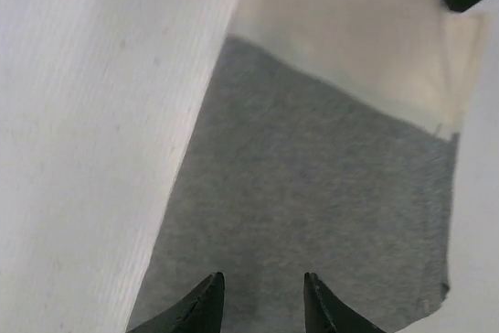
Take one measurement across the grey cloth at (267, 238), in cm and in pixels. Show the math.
Real span ~ 18.1 cm
Edge pixels: (168, 204), (441, 300)
Span in pixels = sqrt((441 - 168)**2 + (300 - 204)**2) = 289 px
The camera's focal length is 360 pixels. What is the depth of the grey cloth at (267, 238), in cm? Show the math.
Distance = focal length * real span / span in pixels = 360 * 18.1 / 289 = 22.5 cm
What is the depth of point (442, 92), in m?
0.22
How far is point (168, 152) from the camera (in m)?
0.20
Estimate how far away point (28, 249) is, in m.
0.19
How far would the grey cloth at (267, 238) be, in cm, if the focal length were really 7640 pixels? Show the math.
Distance = focal length * real span / span in pixels = 7640 * 18.1 / 289 = 478.5 cm
